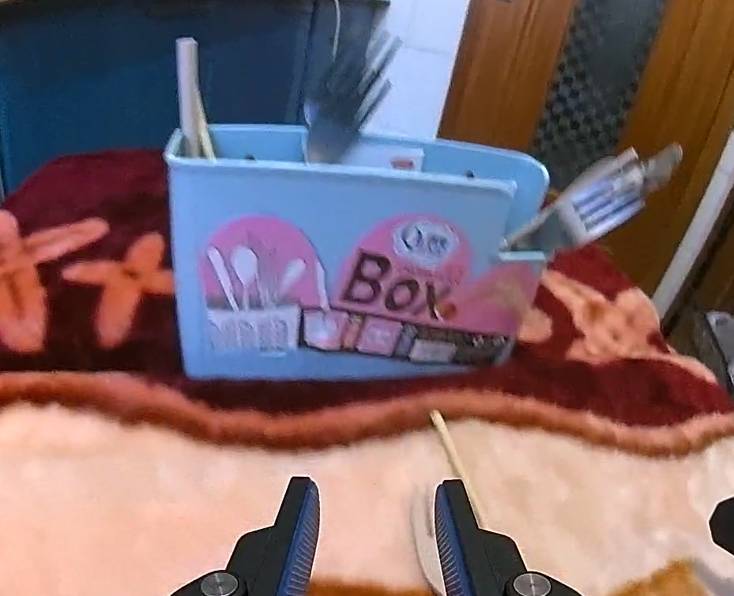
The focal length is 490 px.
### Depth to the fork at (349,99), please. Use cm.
22.6 cm

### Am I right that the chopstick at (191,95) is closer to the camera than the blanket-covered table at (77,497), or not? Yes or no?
no

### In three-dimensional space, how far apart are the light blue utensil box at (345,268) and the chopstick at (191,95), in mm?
112 mm

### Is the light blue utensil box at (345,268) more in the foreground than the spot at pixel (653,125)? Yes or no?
yes

